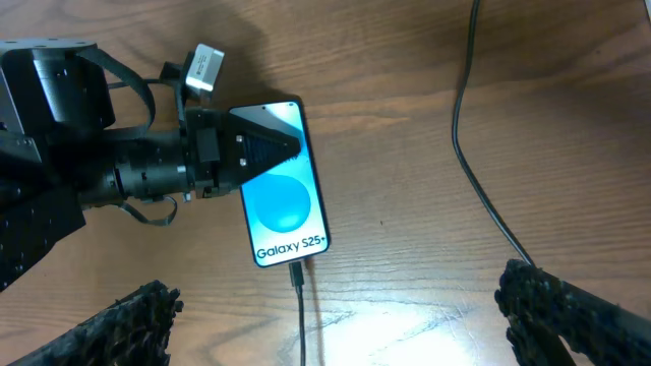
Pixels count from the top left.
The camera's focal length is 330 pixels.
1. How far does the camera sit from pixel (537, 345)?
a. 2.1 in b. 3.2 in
b
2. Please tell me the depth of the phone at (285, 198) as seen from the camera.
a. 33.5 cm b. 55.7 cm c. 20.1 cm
a
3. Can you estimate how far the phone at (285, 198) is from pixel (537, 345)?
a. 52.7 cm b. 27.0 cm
b
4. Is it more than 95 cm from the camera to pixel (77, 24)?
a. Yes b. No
b
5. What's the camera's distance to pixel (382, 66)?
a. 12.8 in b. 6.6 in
a
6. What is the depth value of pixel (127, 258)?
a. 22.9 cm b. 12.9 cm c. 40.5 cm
c
